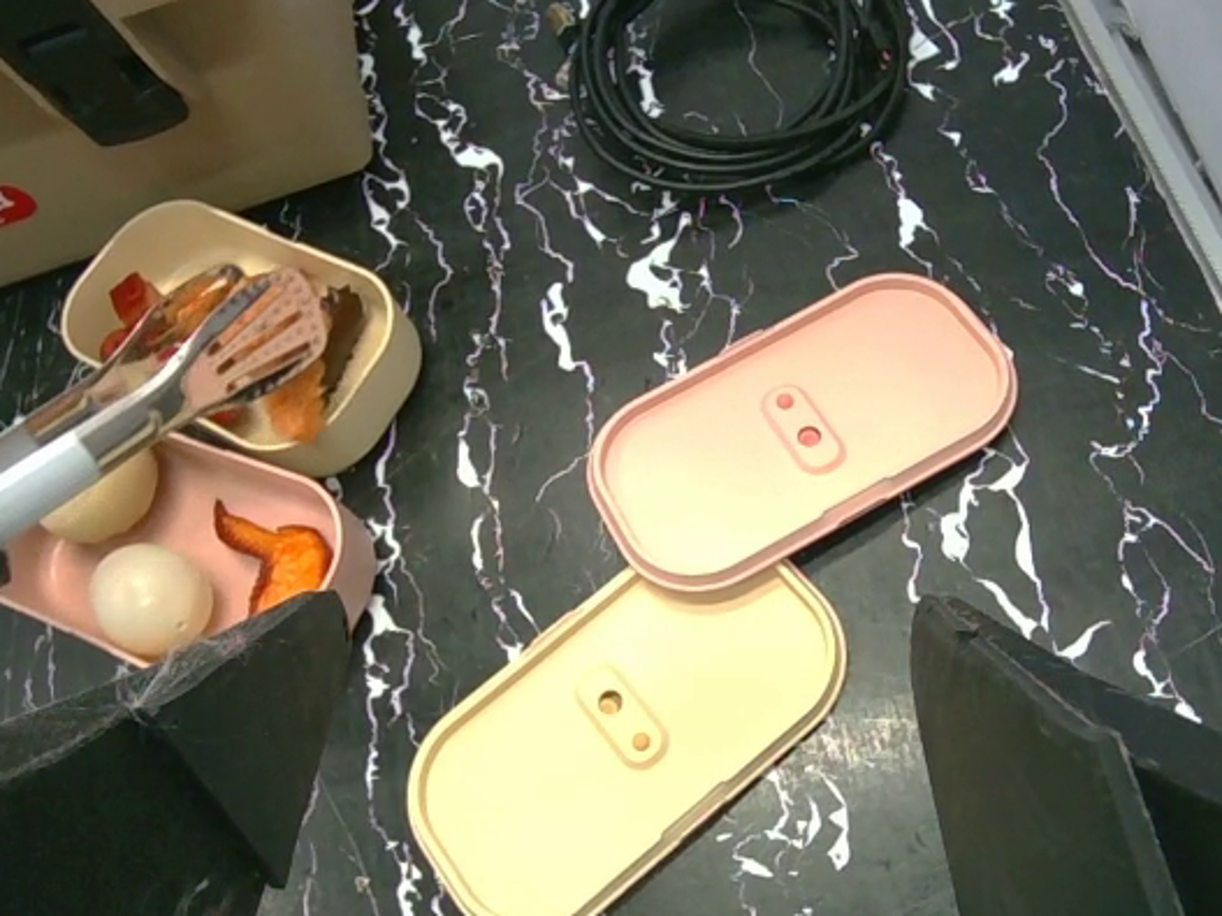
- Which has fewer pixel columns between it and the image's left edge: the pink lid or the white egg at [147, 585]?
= the white egg
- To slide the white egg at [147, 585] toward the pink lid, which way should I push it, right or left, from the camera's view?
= right
